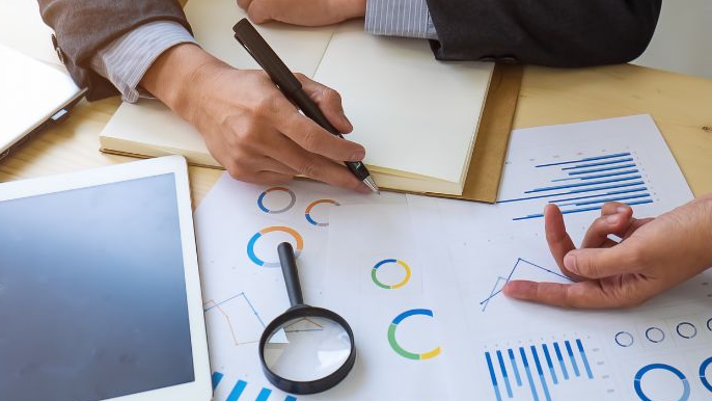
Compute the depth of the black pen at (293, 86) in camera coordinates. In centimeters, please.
It's roughly 74.3 cm from the lens.
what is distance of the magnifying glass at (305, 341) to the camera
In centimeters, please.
Approximately 64.7 cm.
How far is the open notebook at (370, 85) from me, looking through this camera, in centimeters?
It's 80.9 cm away.
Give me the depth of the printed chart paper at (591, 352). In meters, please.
The depth is 0.646 m.
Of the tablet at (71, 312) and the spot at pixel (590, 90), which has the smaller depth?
The tablet at (71, 312) is in front.
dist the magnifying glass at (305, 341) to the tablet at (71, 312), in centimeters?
Straight line: 15.3 cm.
